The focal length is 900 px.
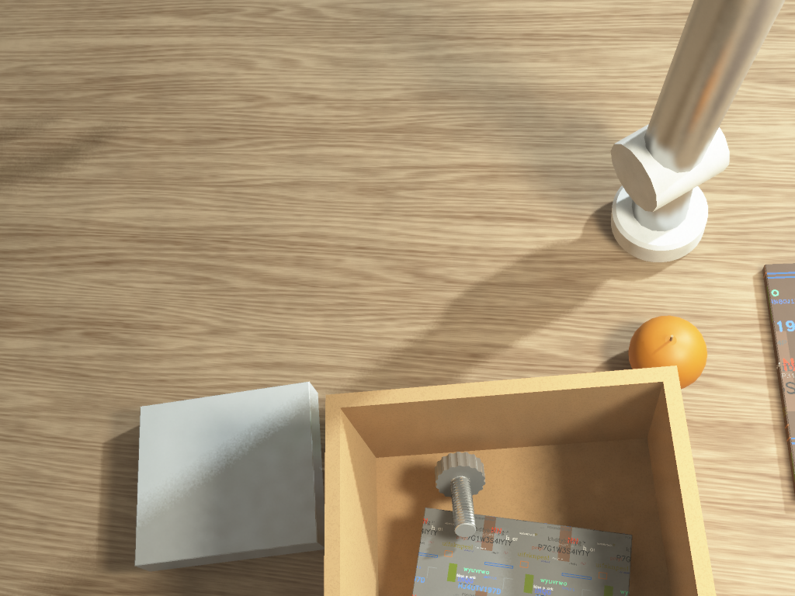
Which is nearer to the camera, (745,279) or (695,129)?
(695,129)

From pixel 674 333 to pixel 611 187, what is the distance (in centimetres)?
22.5

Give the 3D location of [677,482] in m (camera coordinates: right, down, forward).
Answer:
(0.224, 0.148, 0.724)

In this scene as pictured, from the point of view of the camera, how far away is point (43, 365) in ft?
3.45

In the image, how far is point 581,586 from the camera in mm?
802

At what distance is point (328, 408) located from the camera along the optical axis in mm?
788

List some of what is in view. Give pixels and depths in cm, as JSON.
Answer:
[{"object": "box", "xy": [230, 478], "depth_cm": 91.5}]

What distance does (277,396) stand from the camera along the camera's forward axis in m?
0.94

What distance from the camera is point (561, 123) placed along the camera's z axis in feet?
3.52

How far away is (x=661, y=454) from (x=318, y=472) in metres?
0.34

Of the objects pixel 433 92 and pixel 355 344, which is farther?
pixel 433 92

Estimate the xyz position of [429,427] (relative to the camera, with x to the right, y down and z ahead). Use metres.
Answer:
(0.030, 0.121, 0.844)

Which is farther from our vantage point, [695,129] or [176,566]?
[176,566]

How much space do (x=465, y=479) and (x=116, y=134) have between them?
0.67 meters

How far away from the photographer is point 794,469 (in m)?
0.85

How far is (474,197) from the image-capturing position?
105.0cm

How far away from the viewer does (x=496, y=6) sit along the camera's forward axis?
3.822 ft

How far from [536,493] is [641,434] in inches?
4.64
